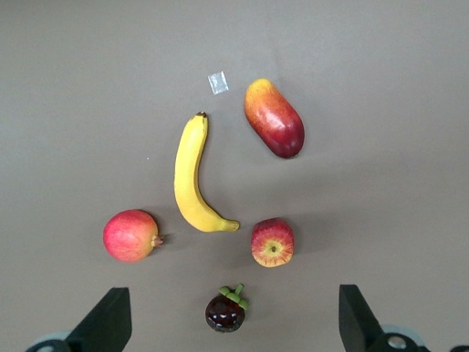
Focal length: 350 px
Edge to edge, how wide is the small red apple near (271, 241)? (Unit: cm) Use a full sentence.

The real width of the small red apple near (271, 241) is roughly 6.1 cm.

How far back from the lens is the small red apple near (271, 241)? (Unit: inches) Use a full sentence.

The small red apple near (271, 241) appears at a camera distance of 19.9 in.

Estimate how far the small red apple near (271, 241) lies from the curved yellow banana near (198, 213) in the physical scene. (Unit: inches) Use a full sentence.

The curved yellow banana near (198, 213) and the small red apple near (271, 241) are 4.6 in apart.

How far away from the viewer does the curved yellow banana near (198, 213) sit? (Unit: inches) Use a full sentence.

The depth of the curved yellow banana near (198, 213) is 21.0 in.

